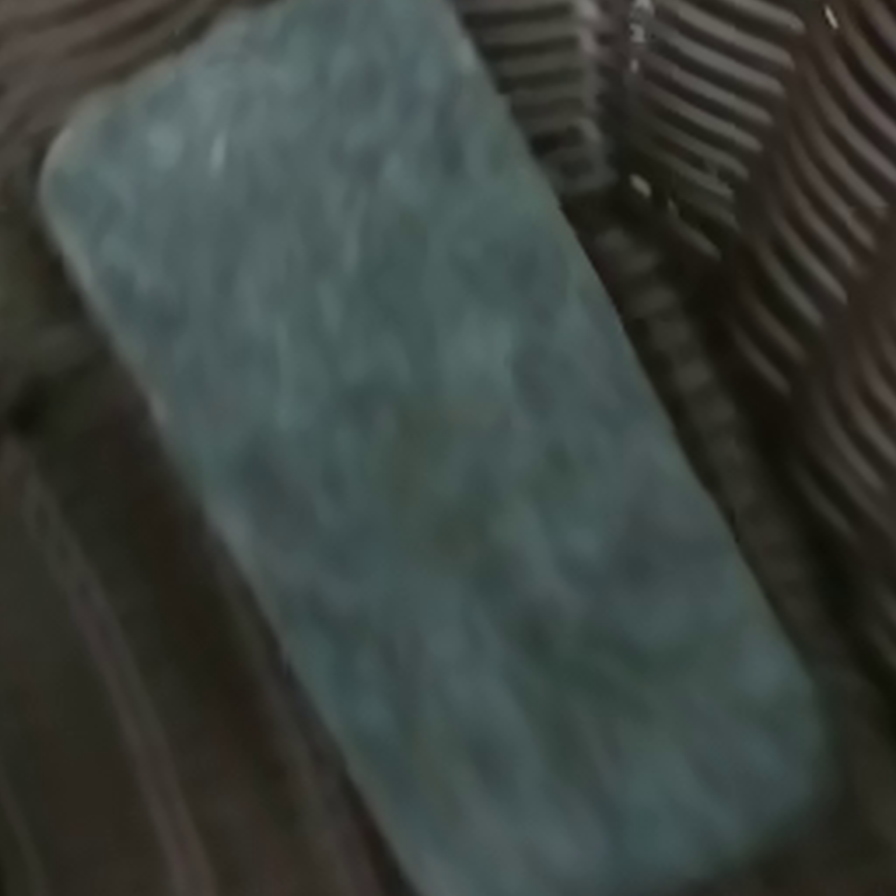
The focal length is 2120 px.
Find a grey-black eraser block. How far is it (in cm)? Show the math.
Location: (435, 446)
Edge pixels: (242, 572), (636, 359)
Apparent size = √((636 − 242)² + (572 − 359)²) = 448 px
Actual size ≈ 5.8 cm
Distance = focal length × actual size / apparent size = 2120 × 5.8 / 448 = 27.4 cm
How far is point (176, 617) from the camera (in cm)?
29.1
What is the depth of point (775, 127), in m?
0.270
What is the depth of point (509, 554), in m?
0.268
